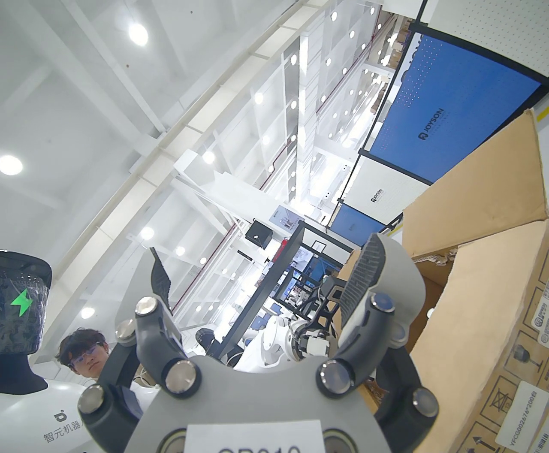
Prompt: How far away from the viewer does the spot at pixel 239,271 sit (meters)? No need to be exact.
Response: ~6.66 m

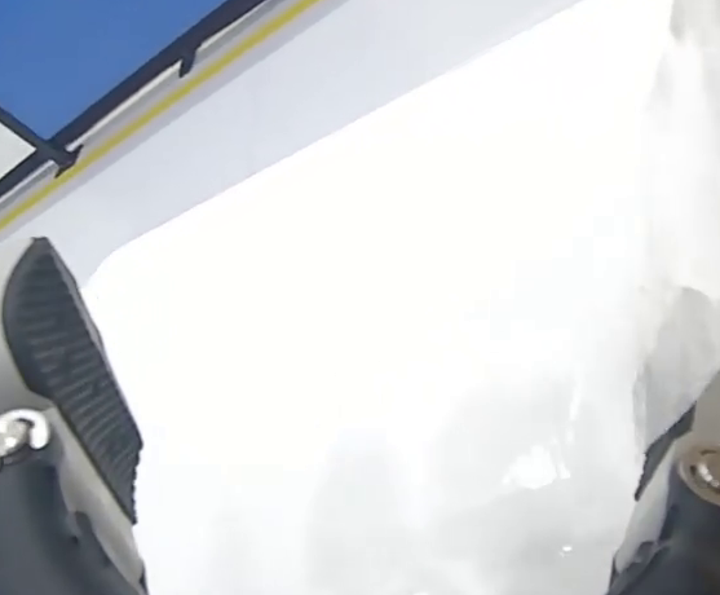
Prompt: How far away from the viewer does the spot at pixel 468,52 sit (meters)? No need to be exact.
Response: ~1.36 m

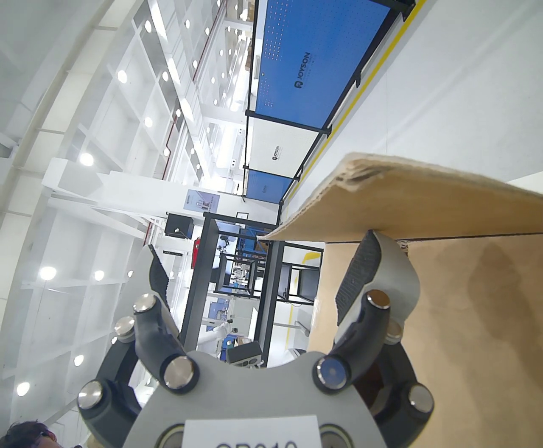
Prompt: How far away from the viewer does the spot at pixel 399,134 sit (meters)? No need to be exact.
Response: ~1.37 m

